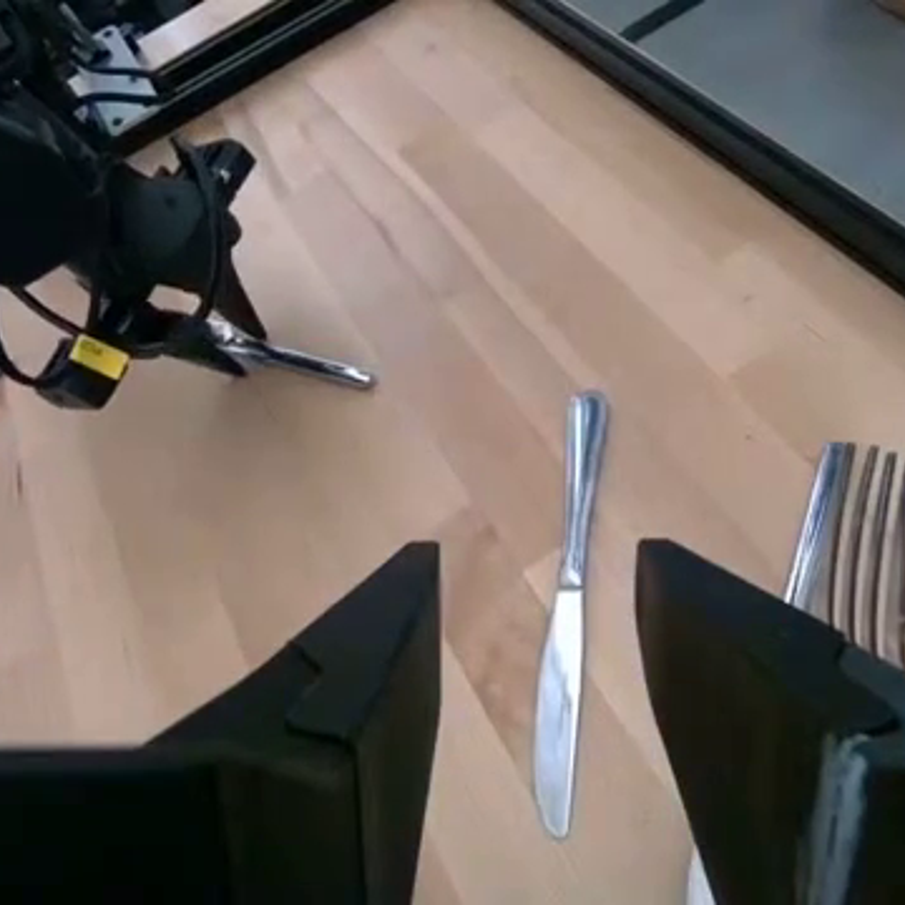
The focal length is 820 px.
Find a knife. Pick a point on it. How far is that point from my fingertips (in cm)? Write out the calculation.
Where the fingertips would meet: at (541, 586), depth ≈ 10.9 cm
Knife: at (584, 416), depth ≈ 42.6 cm
Forward = object depth − fingertip depth = 42.6 − 10.9 = 31.7 cm
Right of the fingertips ≈ 5.3 cm
Down from the fingertips ≈ -3.5 cm
Distance = √(forward² + right² + down²) = √(31.7² + 5.3² + (-3.5)²) = 32.3 cm
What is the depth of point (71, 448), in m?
0.528
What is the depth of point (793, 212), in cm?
46.1
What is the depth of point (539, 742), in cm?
34.8
